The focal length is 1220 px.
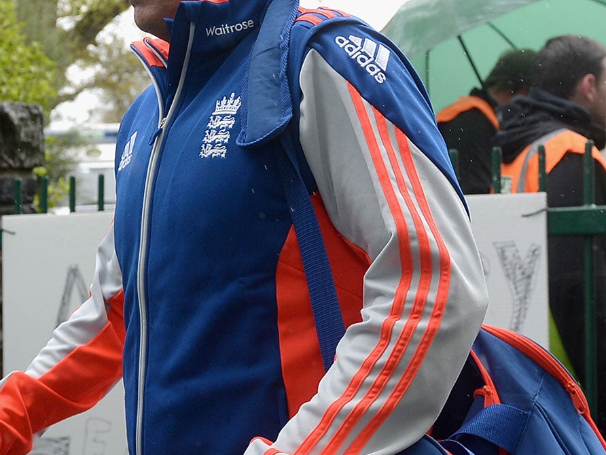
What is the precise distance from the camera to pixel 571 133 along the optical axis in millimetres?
4052

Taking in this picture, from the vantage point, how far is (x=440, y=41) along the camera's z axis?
202 inches

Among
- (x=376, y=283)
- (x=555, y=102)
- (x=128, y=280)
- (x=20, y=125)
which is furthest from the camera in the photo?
(x=20, y=125)

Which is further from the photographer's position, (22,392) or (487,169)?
(487,169)

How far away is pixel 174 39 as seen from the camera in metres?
1.87

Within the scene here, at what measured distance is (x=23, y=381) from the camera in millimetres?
2201

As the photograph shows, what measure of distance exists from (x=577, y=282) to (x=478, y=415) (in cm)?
195

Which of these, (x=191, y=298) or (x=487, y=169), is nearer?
(x=191, y=298)

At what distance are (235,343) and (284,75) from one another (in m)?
0.38

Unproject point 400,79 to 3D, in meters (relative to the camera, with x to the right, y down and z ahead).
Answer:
(0.13, -0.20, 1.69)

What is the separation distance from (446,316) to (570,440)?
37 centimetres

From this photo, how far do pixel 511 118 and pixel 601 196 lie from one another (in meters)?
0.62

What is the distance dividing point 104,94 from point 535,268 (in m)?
24.7

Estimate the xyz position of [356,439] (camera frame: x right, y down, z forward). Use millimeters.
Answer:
(65, 257, 1480)

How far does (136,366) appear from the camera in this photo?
6.26 ft

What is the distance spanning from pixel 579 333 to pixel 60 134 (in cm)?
1249

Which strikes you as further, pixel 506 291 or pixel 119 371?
pixel 506 291

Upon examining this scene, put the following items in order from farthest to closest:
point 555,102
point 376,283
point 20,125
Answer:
1. point 20,125
2. point 555,102
3. point 376,283

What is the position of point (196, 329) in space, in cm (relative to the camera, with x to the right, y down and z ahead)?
(-15, 15, 177)

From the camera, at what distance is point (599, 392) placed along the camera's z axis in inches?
149

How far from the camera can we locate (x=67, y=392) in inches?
88.3

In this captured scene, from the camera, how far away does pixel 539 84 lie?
4.31m

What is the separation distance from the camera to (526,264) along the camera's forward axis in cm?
331
